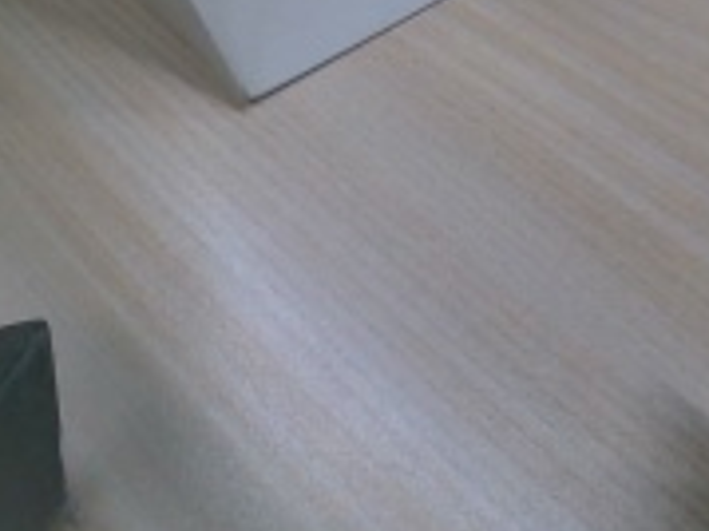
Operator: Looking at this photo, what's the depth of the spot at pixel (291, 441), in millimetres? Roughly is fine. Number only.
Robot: 104
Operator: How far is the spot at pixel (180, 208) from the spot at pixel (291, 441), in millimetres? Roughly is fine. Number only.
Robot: 39
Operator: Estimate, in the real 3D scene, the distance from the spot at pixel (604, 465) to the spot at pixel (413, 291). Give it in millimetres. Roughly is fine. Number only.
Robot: 33
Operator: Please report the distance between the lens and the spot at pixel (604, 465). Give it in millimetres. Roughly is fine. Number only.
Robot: 104
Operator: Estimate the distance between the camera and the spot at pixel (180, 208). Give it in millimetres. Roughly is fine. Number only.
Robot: 123
